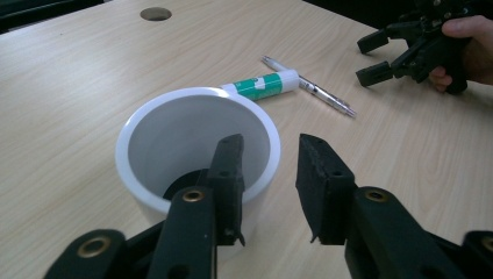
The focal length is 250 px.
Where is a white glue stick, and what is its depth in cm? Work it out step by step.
Pixel: (264, 86)
Endpoints: (259, 77), (263, 96)
Span in the image = √((263 - 259)² + (96 - 77)²) = 19 px
Physical span ≈ 2.2 cm
Distance from the camera = focal length · physical span / span in the image = 250 · 2.2 / 19 = 28.9 cm
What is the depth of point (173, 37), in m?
0.372
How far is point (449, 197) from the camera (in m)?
0.246
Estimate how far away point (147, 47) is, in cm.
35.1
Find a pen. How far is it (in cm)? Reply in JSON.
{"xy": [337, 104], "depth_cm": 30.3}
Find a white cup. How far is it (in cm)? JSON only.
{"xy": [174, 129], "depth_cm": 17.7}
